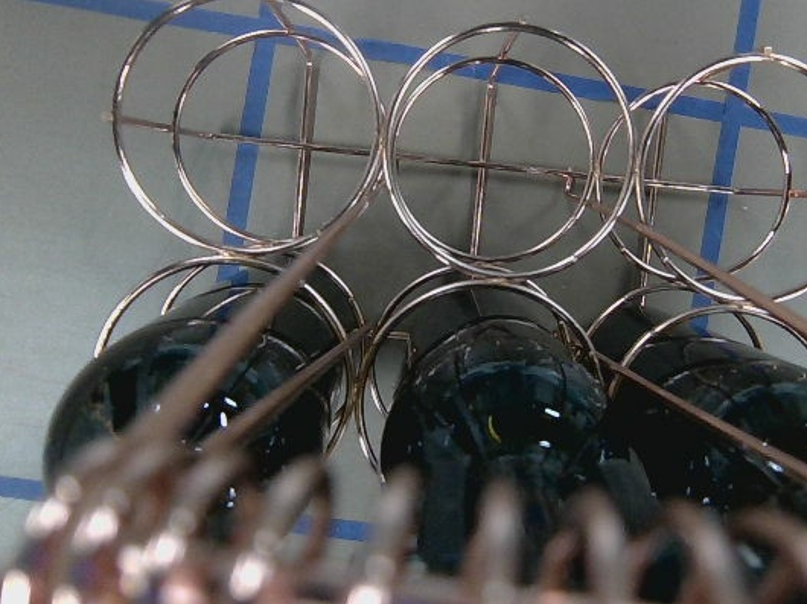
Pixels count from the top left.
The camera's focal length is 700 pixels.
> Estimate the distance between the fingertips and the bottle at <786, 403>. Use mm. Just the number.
95
